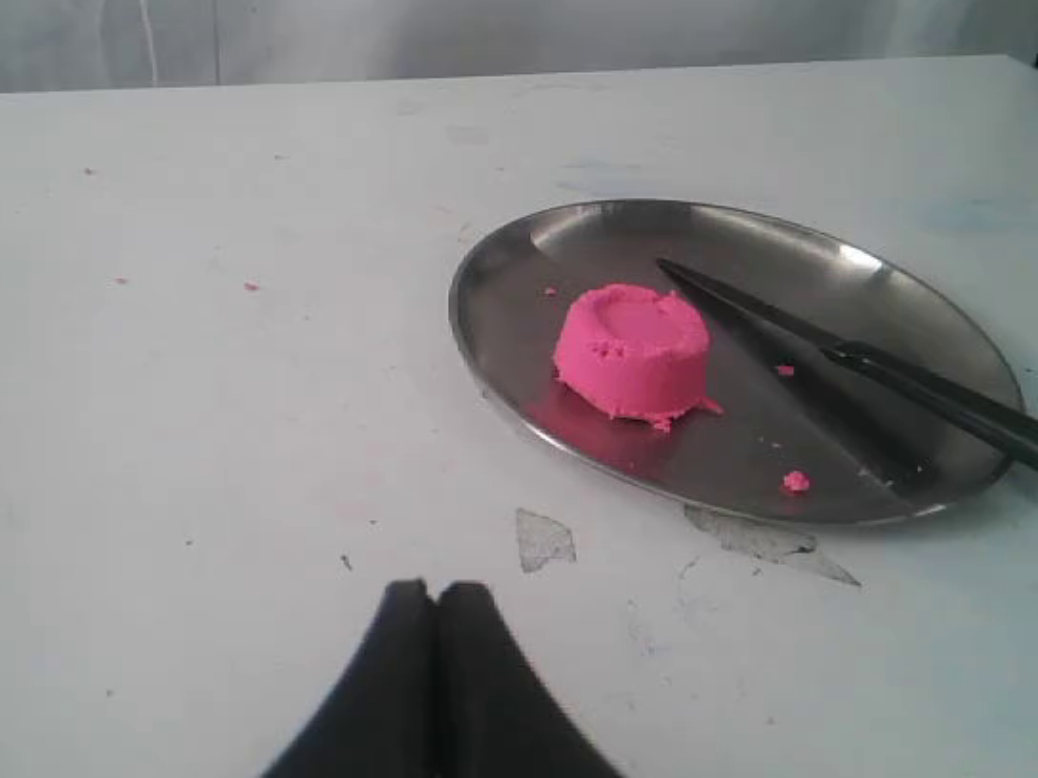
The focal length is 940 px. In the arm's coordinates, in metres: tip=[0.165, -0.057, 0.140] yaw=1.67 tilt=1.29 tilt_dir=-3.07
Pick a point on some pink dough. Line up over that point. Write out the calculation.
Pink dough: at (634, 351)
Spot straight below the gripper: below the image
Error right in the image ≈ 0.093 m
Error up in the image ≈ 0.238 m
Image right, in the arm's axes = (cos(yaw), sin(yaw)) = (cos(1.67), sin(1.67)) = (-0.099, 0.995)
Image up, in the arm's axes = (-sin(yaw), cos(yaw)) = (-0.995, -0.099)
Move = error right × image right + error up × image up = 0.093 × (-0.099, 0.995) + 0.238 × (-0.995, -0.099) = (-0.246, 0.069) m
Goal = tip + move = (0.165, -0.057) + (-0.246, 0.069) = (-0.081, 0.012) m
Length of the move = √((-0.246)² + 0.069²) = 0.255 m
Lined up before the move (within 0.02 m)? 0.255 ≥ 0.02, so no
